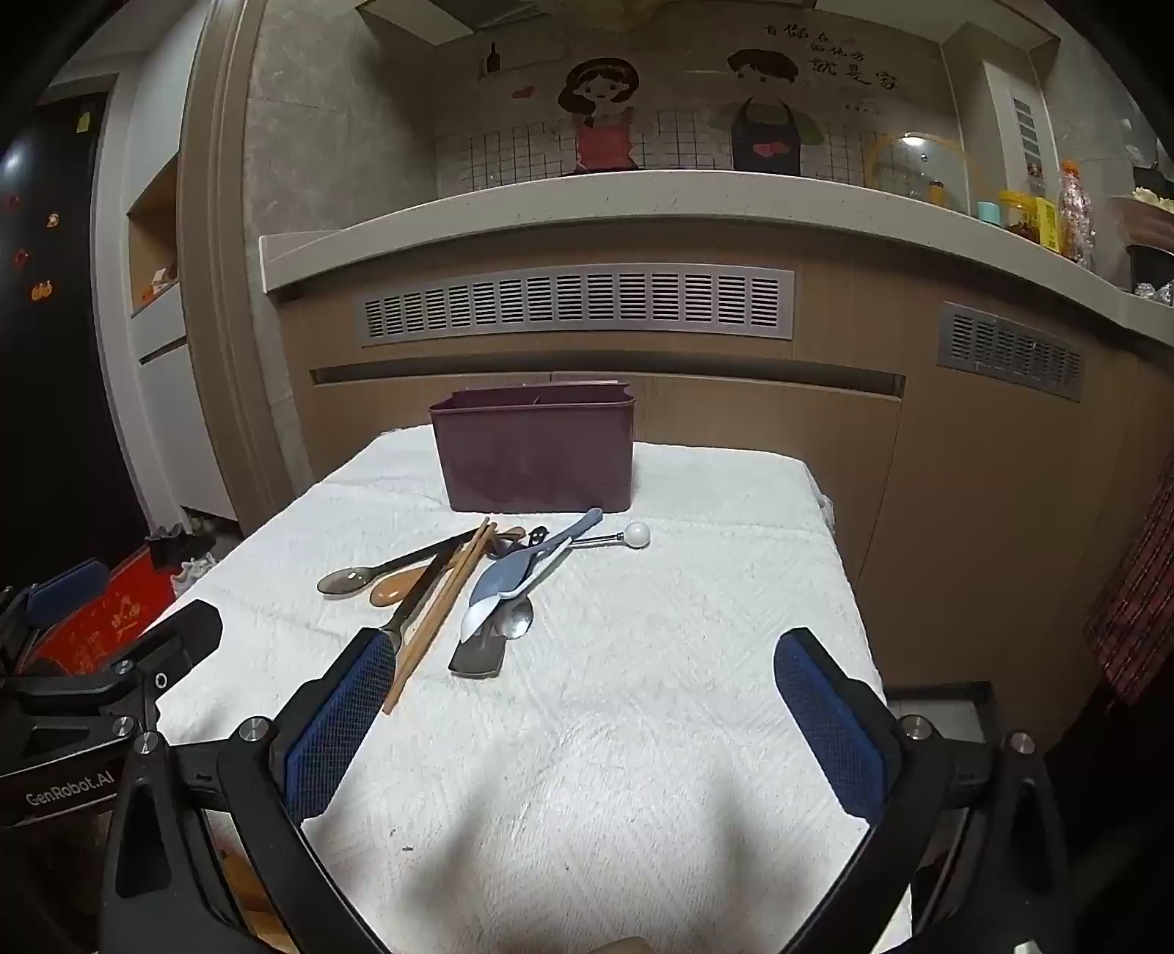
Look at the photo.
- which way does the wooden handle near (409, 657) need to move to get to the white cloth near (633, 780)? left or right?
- Right.
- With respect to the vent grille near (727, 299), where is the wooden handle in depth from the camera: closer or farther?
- Closer.
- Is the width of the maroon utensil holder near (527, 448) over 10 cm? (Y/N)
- Y.
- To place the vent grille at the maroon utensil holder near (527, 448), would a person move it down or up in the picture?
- Down.
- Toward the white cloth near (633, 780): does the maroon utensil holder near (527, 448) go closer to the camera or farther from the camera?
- Closer.
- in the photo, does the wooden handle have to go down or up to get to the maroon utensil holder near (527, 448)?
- Up.
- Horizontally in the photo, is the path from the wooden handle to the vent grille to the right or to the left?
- Right.
